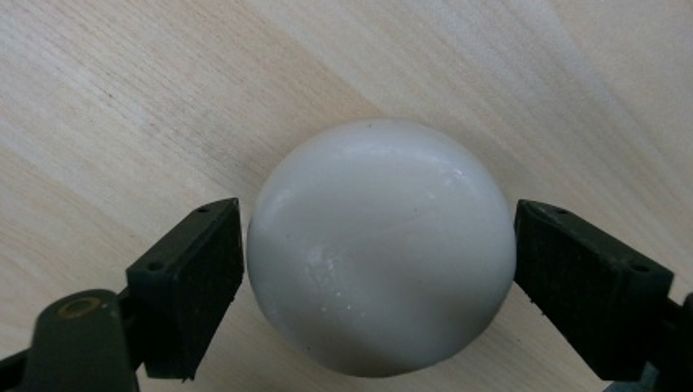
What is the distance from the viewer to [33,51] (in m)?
0.11

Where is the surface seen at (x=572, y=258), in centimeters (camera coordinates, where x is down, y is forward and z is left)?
(1.3, 7.1, -4.5)

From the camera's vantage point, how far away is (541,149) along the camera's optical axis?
111mm

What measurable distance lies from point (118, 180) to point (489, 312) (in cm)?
11.7

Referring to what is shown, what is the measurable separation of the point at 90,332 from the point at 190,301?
15mm

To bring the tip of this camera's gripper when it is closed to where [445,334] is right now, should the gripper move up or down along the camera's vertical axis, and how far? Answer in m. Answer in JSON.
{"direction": "down", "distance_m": 0.022}

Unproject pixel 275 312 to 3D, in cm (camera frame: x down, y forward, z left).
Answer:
(2.5, 7.6, 1.5)

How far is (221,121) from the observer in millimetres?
110

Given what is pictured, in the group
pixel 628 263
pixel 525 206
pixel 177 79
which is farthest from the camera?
pixel 177 79

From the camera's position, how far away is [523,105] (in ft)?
0.35

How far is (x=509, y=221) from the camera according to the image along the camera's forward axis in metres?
0.07

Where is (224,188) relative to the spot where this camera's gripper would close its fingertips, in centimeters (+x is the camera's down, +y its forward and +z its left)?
(-0.9, 0.4, 4.8)

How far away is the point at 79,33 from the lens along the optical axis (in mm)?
104

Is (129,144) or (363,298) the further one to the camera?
(129,144)

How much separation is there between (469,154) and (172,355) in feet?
0.23

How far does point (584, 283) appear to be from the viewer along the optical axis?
6.8 centimetres

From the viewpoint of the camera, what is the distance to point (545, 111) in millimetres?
108

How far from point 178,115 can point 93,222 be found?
4.9cm

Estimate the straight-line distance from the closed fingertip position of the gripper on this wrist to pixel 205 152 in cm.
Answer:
5.7

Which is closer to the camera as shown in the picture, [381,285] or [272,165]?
[381,285]

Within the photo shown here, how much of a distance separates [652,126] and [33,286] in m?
0.21

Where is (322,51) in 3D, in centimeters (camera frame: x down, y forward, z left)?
(-4.2, 10.4, 0.7)

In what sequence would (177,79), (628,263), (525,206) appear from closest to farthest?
(628,263) < (525,206) < (177,79)

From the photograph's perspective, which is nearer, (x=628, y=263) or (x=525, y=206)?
(x=628, y=263)

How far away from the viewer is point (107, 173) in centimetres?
11.6

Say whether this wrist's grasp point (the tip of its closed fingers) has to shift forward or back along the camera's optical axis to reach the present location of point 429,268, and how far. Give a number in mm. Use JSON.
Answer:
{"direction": "back", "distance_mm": 42}

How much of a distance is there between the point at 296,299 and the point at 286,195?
0.02m
